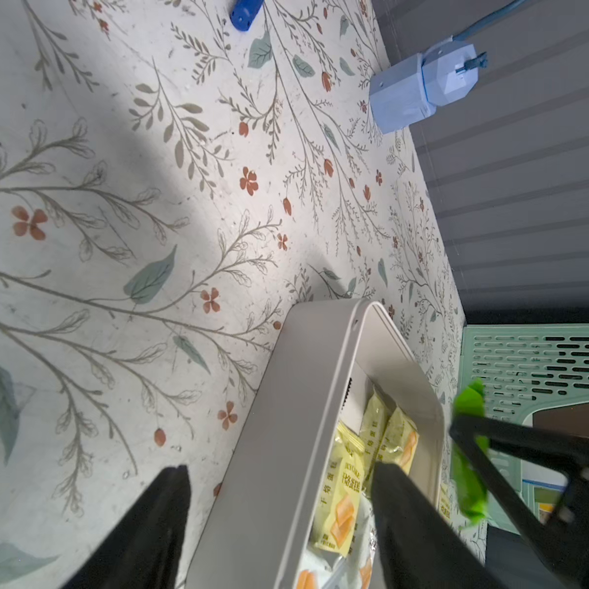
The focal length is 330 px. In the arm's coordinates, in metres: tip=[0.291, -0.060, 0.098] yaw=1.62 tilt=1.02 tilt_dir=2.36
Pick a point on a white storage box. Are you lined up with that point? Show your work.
White storage box: at (340, 340)
Going straight down, the gripper lands at: (133, 434)
Error right in the image: about 0.098 m
Error up in the image: about 0.039 m
Image right, in the arm's axes = (cos(yaw), sin(yaw)) = (cos(1.62), sin(1.62)) = (-0.049, 0.999)
Image up, in the arm's axes = (-sin(yaw), cos(yaw)) = (-0.999, -0.049)
Move = error right * image right + error up * image up = 0.098 * (-0.049, 0.999) + 0.039 * (-0.999, -0.049) = (-0.044, 0.096) m
New position = tip + move = (0.291, -0.060) + (-0.044, 0.096) = (0.247, 0.036) m
Distance to move = sqrt((-0.044)^2 + 0.096^2) = 0.106 m
Lined up (within 0.02 m)? 0.106 >= 0.02, so no
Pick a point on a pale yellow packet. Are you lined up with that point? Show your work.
Pale yellow packet: at (337, 508)
Going straight down, the gripper lands at: (133, 434)
Error right in the image: about 0.144 m
Error up in the image: about -0.070 m
Image right, in the arm's axes = (cos(yaw), sin(yaw)) = (cos(1.62), sin(1.62)) = (-0.049, 0.999)
Image up, in the arm's axes = (-sin(yaw), cos(yaw)) = (-0.999, -0.049)
Move = error right * image right + error up * image up = 0.144 * (-0.049, 0.999) + (-0.070) * (-0.999, -0.049) = (0.063, 0.147) m
New position = tip + move = (0.291, -0.060) + (0.063, 0.147) = (0.354, 0.087) m
Distance to move = sqrt(0.063^2 + 0.147^2) = 0.160 m
Lined up (within 0.02 m)? 0.160 >= 0.02, so no
